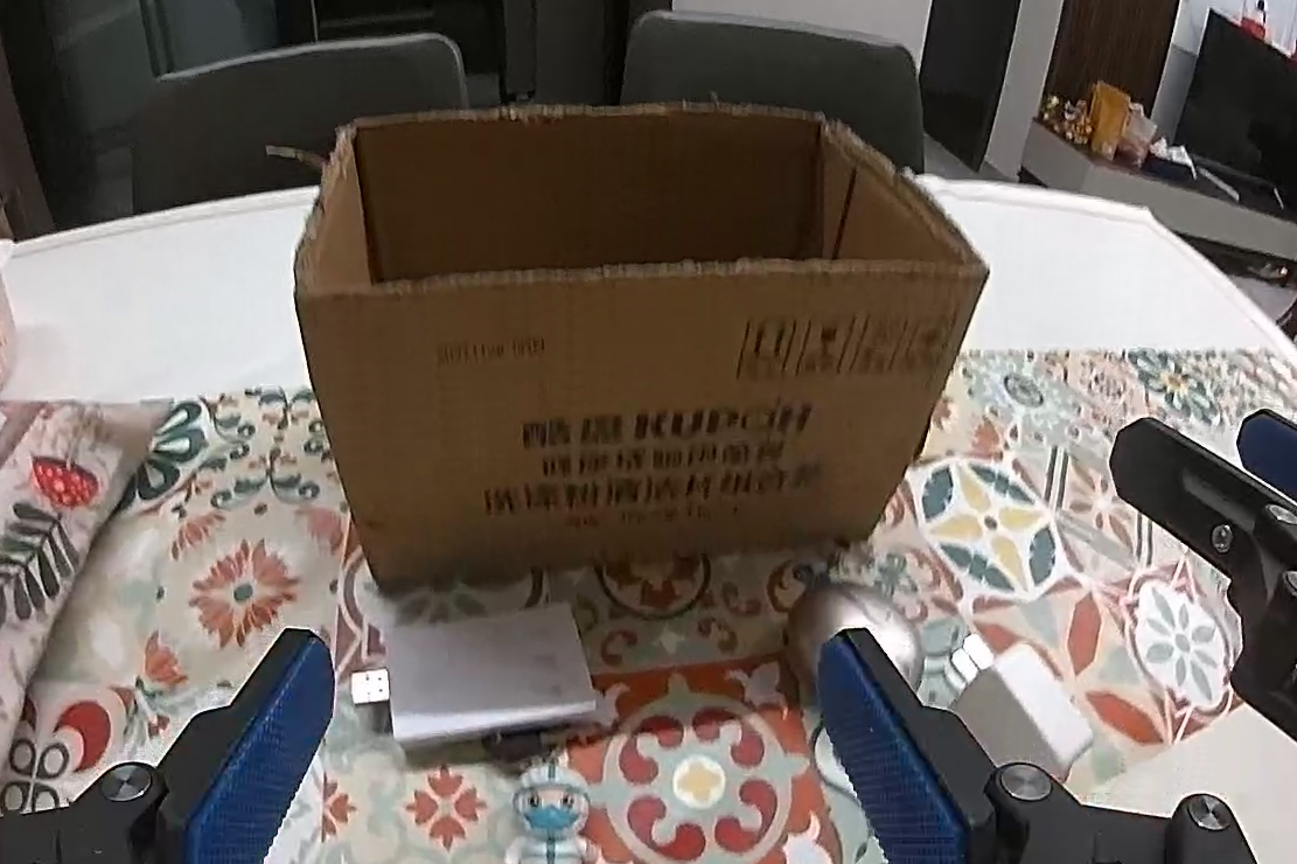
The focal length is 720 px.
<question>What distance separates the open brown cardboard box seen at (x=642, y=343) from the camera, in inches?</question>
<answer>8.5</answer>
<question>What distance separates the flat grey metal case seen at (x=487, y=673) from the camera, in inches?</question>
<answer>9.9</answer>
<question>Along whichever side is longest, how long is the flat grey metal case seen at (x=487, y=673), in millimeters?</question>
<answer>74</answer>
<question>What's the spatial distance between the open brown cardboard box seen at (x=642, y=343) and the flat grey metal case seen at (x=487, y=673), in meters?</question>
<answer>0.131</answer>
